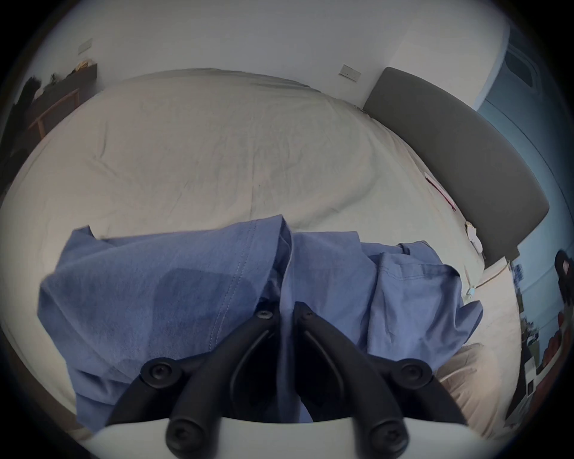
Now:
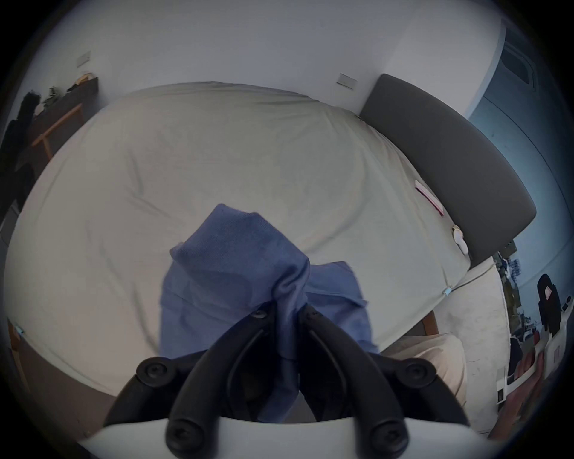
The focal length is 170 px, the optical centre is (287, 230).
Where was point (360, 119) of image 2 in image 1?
[363, 112]
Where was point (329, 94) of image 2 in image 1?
[331, 86]
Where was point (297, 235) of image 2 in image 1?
[282, 201]
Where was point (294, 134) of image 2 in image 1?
[290, 108]
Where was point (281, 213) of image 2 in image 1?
[263, 173]
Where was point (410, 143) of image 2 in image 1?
[416, 135]
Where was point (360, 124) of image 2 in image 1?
[364, 116]
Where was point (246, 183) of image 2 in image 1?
[222, 141]
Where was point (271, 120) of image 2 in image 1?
[266, 96]
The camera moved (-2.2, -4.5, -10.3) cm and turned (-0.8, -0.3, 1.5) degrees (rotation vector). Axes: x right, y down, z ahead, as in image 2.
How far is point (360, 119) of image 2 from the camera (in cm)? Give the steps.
Match in image 1: (363, 112)
Lens distortion: too large to triangulate
Estimated depth ≈ 113.1 cm
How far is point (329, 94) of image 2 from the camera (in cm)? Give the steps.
Match in image 1: (331, 86)
Lens distortion: too large to triangulate
Estimated depth ≈ 107.7 cm
